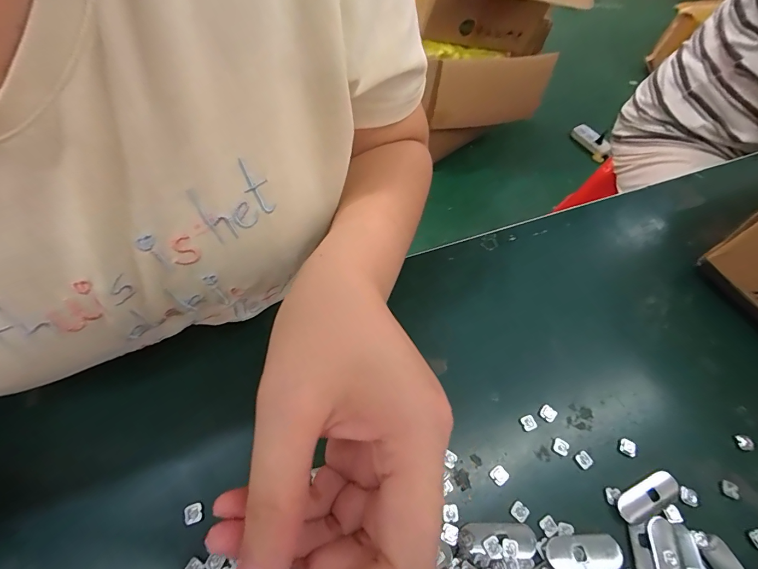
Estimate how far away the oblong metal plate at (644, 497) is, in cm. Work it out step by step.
Edges: (620, 516), (676, 480)
Physical span ≈ 4.5 cm
Span in the image = sqrt((676 - 620)^2 + (516 - 480)^2) = 67 px
Focal length ≈ 370 px
Depth = focal length * physical span / span in the image = 370 * 4.5 / 67 = 24.9 cm
